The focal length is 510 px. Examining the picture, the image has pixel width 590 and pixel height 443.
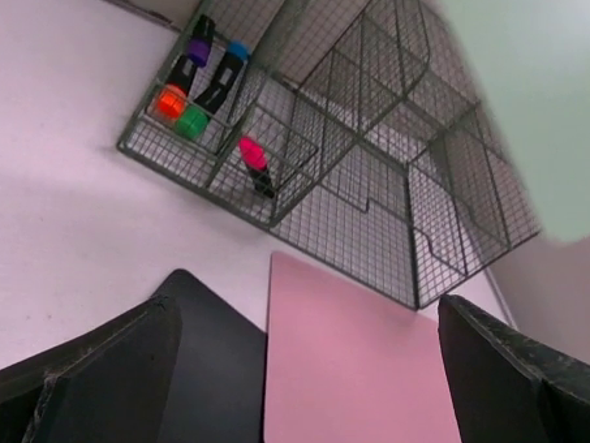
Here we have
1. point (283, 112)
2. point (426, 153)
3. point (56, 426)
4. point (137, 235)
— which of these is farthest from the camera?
point (426, 153)

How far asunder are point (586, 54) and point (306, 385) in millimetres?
341

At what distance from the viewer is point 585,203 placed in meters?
0.230

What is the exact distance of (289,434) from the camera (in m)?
0.417

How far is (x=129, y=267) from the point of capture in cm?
42.9

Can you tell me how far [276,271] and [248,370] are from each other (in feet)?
0.393

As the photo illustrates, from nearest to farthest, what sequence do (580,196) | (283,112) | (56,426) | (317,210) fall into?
1. (56,426)
2. (580,196)
3. (317,210)
4. (283,112)

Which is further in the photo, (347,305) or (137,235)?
(347,305)

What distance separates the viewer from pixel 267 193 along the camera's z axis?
576 mm

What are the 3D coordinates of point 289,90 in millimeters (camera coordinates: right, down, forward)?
(-7, -192, 764)

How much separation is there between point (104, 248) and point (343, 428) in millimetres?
261

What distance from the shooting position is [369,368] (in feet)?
1.701

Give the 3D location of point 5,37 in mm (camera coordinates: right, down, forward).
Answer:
(-271, -172, 503)

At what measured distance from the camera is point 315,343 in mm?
495

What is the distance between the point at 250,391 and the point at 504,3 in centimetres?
33.5

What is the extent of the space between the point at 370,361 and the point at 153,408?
42.7cm

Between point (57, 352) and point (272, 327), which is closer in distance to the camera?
point (57, 352)

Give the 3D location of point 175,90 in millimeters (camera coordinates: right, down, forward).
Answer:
(-128, -140, 566)

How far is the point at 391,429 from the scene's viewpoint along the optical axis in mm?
484

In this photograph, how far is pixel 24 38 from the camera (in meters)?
0.515

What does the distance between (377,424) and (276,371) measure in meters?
0.117

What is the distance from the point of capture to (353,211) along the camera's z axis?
26.65 inches

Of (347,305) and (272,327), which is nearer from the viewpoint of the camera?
(272,327)
